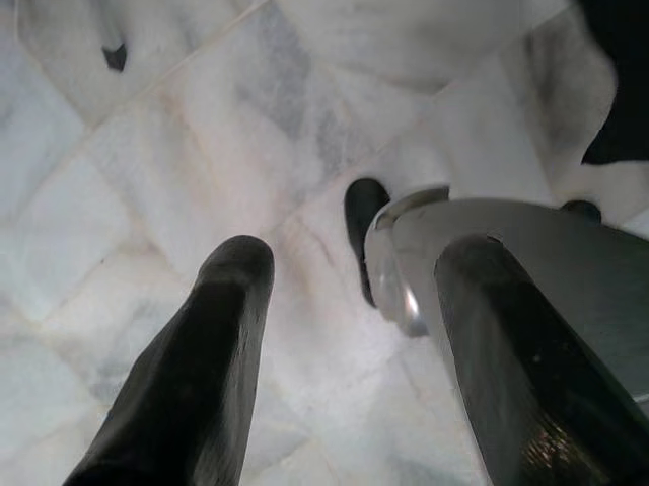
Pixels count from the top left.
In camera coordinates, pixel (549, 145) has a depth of 573 millimeters.
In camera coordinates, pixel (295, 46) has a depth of 563 millimeters.
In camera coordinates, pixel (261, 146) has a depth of 586 millimeters.
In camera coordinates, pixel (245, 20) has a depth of 559 millimeters.
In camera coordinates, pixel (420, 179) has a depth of 584 millimeters.
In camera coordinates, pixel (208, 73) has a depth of 572 millimeters.
